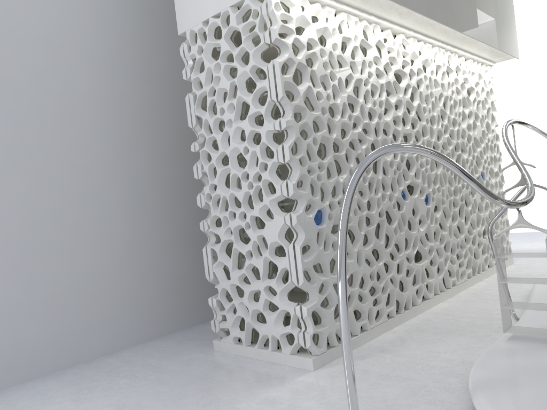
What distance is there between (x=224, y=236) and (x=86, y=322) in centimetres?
173

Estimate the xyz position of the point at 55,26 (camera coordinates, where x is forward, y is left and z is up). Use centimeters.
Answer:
(479, 221, 180)

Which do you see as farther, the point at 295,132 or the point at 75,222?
the point at 75,222

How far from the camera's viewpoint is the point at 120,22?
5.33 metres

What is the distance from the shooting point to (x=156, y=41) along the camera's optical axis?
5.66 m

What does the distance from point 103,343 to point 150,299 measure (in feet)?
2.24

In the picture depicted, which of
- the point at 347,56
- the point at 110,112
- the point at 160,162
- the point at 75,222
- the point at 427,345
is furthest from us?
the point at 160,162

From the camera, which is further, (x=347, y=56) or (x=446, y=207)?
(x=446, y=207)

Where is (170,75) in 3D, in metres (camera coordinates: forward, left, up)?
(5.76, 1.26, 1.57)

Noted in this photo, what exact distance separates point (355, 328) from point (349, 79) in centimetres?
234

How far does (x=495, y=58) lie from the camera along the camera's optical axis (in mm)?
7178

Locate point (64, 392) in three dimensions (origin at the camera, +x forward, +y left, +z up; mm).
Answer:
(3951, 1744, -1566)

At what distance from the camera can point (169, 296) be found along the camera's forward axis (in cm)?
551

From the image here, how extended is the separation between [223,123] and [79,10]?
6.41 feet

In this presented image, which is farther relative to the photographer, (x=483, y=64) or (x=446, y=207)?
(x=483, y=64)

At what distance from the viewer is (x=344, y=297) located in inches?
108

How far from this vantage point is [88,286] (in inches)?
190

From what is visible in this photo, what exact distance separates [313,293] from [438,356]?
1112mm

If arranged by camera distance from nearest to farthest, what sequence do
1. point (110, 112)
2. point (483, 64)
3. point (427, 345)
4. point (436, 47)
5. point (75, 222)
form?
point (427, 345), point (75, 222), point (110, 112), point (436, 47), point (483, 64)

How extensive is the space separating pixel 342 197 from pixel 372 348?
4.46ft

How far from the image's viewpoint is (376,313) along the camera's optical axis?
4510mm

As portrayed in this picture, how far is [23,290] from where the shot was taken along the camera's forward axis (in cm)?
439

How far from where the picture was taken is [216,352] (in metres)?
4.59
